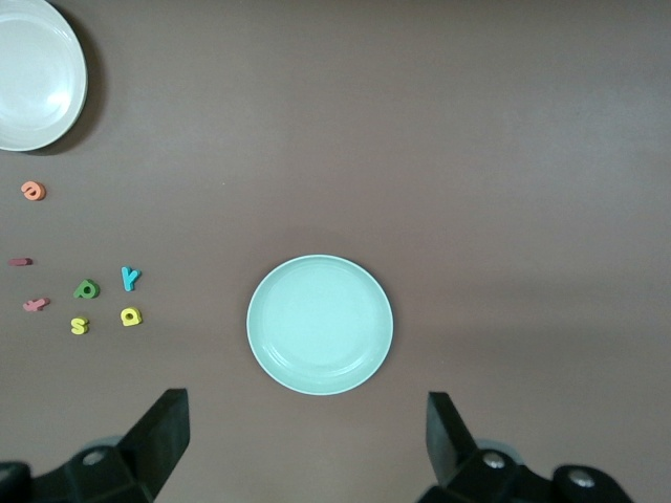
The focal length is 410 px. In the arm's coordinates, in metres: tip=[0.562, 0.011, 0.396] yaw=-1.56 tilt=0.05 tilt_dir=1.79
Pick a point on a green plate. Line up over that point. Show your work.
Green plate: pixel (320, 325)
Where the gripper would land: (341, 262)
Offset right in the picture ≈ -0.032 m
Offset up in the picture ≈ -0.092 m
Picture right, in the arm's axes = (cos(yaw), sin(yaw)) = (cos(-1.56), sin(-1.56)) = (0.011, -1.000)
Picture up, in the arm's axes = (-sin(yaw), cos(yaw)) = (1.000, 0.011)
Move = offset right × picture right + offset up × picture up = -0.032 × (0.011, -1.000) + (-0.092) × (1.000, 0.011) = (-0.092, 0.031) m
Target = tip + move = (0.562, 0.011) + (-0.092, 0.031) = (0.470, 0.042) m
Distance to move = √((-0.092)² + 0.031²) = 0.097 m
Lined up already (within 0.02 m)? 0.097 ≥ 0.02, so no
